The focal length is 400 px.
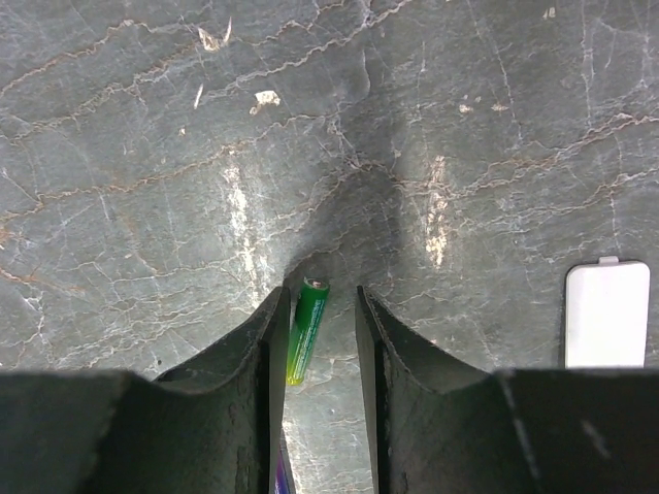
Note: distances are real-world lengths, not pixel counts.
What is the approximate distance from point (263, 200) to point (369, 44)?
0.06 meters

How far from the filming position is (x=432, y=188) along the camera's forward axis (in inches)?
5.42

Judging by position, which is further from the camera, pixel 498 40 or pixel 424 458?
pixel 498 40

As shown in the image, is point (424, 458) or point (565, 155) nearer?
point (424, 458)

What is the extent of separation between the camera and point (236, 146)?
138 millimetres

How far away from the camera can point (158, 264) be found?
15.5 cm

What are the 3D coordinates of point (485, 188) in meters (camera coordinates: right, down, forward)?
(0.053, -0.020, 0.136)

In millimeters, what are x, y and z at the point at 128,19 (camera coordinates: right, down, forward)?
(-65, -73, 128)

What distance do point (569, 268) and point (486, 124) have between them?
0.06 m

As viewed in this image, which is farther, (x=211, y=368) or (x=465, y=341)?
(x=465, y=341)

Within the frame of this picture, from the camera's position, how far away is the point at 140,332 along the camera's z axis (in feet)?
0.54

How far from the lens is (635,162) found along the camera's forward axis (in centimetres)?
13.0

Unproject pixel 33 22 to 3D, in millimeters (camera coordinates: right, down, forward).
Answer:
(-97, -74, 130)

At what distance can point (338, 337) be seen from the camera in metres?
0.16

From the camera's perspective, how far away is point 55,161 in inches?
5.70

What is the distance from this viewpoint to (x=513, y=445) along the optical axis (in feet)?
0.12

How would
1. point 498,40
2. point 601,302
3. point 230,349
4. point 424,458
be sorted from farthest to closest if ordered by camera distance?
point 601,302 > point 498,40 > point 230,349 > point 424,458

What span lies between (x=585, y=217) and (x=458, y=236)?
0.04 metres

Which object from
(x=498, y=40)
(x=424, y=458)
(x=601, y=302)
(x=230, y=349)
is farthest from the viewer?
(x=601, y=302)

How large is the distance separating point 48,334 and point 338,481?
0.14 metres

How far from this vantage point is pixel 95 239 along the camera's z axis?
0.15 meters

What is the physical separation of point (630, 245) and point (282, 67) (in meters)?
0.13

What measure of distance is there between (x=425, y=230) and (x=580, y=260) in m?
0.06
